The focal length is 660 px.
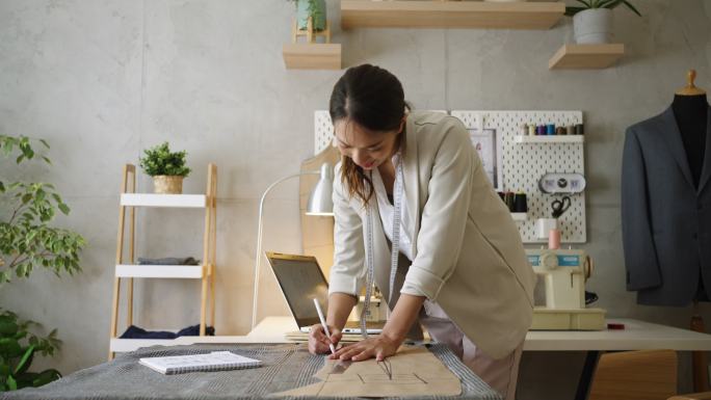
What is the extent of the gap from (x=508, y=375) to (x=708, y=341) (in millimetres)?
969

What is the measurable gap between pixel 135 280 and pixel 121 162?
1.83ft

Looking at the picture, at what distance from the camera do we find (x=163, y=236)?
3.10 metres

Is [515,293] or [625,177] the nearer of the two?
[515,293]

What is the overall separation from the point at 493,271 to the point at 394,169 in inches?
13.7

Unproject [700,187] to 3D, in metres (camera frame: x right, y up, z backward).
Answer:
(1.43, 0.05, -2.74)

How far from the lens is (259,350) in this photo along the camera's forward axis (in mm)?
1429

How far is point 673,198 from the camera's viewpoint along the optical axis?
277cm

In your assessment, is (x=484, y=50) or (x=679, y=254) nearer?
(x=679, y=254)

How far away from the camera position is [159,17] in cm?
319

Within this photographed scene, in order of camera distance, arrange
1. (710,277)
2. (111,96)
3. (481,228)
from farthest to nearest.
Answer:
(111,96), (710,277), (481,228)

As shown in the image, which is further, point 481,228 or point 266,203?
point 266,203

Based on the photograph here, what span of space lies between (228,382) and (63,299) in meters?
2.32

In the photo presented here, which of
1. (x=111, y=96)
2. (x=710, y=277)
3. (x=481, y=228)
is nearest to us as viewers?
(x=481, y=228)

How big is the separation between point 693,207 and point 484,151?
93 cm

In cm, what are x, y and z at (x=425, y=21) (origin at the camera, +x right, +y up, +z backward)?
(33, 85, -313)

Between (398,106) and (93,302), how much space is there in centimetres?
219

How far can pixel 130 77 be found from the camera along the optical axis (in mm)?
3164

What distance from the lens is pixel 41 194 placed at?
2.75 metres

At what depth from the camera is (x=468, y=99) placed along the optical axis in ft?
10.4

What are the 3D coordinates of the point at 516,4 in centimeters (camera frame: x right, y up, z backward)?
(73, 89, -300)

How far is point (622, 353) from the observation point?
1.98 meters

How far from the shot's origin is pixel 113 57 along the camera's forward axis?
317cm
